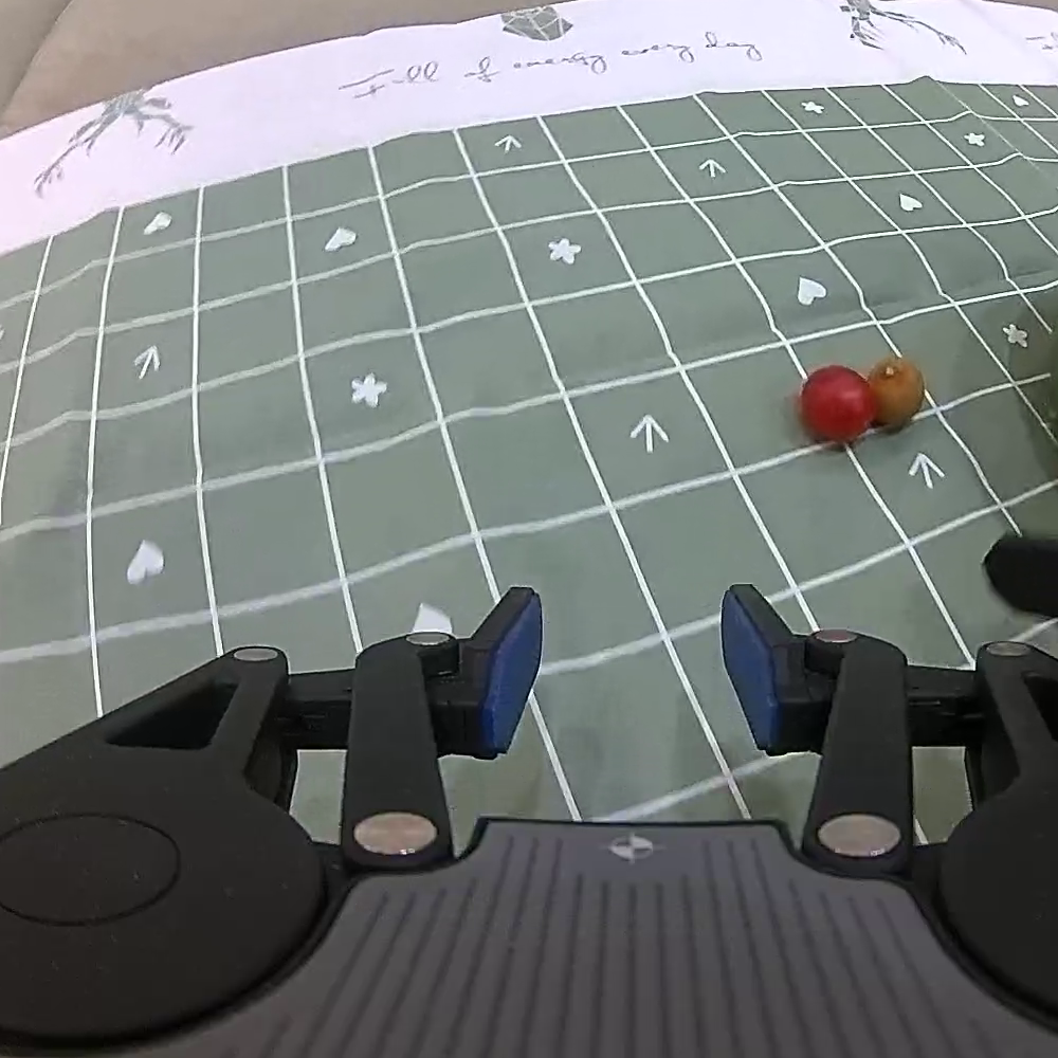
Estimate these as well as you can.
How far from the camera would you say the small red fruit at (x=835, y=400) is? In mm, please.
About 282 millimetres.
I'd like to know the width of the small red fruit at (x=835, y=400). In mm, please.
About 30 millimetres.
